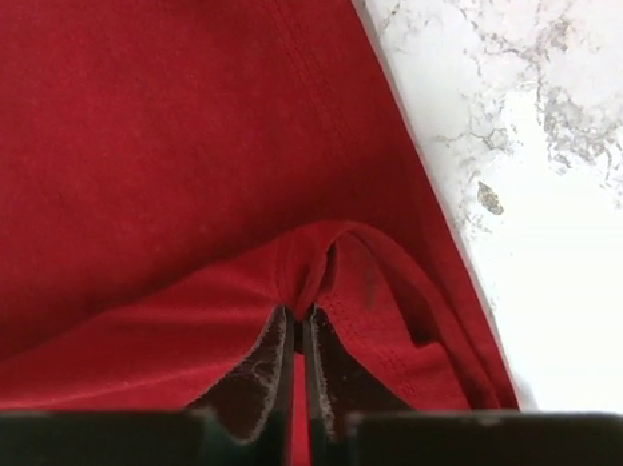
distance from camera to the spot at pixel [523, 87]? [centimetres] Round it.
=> 15 cm
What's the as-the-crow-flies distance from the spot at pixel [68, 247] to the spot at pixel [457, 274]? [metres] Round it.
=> 0.15 m
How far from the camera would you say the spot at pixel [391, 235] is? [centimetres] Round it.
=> 17 cm
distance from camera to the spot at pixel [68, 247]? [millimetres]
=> 207 mm
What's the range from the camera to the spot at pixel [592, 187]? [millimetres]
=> 159 mm
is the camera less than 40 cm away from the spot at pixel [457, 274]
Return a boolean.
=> True
